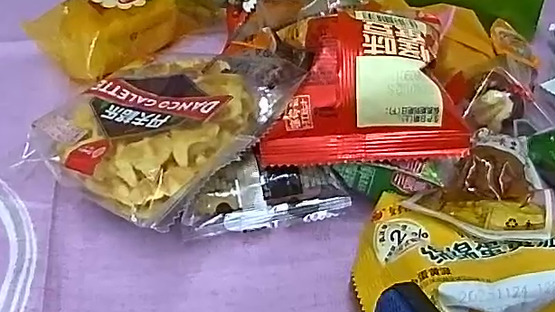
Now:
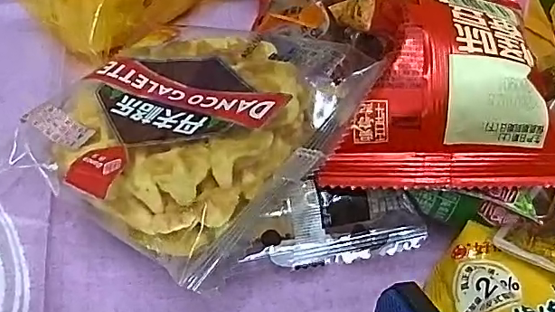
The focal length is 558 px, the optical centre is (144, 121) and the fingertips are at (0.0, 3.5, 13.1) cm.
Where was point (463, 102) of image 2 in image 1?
[368, 93]
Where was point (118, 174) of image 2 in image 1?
[103, 158]
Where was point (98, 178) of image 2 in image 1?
[88, 162]
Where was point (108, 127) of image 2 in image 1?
[97, 128]
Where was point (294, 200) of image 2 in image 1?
[242, 181]
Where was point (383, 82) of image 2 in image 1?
[306, 82]
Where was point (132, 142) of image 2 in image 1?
[114, 136]
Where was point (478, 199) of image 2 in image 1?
[390, 170]
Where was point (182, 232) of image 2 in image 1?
[152, 202]
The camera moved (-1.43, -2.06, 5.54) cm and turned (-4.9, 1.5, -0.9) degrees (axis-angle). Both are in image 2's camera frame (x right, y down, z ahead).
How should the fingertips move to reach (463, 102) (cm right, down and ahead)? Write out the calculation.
Match in image 1: (368, 93)
Lens distortion: too large to triangulate
Estimated depth ≈ 14.7 cm
Right of the camera ≈ 9.5 cm
Down from the camera ≈ -0.6 cm
Offset = (right, down, depth) - fingertips = (9.5, -0.6, 14.7) - (0.0, 3.5, 13.1) = (9.5, -4.1, 1.6) cm
Is that point where the fingertips would close? no
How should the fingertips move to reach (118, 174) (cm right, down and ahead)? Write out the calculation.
Match in image 1: (103, 158)
Lens distortion: small
Corrected for the turn = (103, 158) rotated by (4.9, -1.5, 0.9) degrees = (88, 109)
Disparity in y = 109 - 174 = -65 px
Pixels from centre = 109 - 121 = -12 px
Depth = (focal length * move down - pixels from centre * move ahead) / disparity = (558 * (-2.06) - (-12) * 5.54) / (-65) = (-1149.48 - (-66.48)) / (-65) = -1083 / (-65) = 16.7 cm
Right of the camera = (x - centre x) * depth / focal length = (118 - 144) * 16.7 / 558 = -0.8 cm
Down from the camera = (y - centre y) * depth / focal length = (174 - 121) * 16.7 / 558 = 1.6 cm
Offset = (right, down, depth) - fingertips = (-0.8, 1.6, 16.7) - (0.0, 3.5, 13.1) = (-0.8, -1.9, 3.6) cm
Is that point where the fingertips would close? no
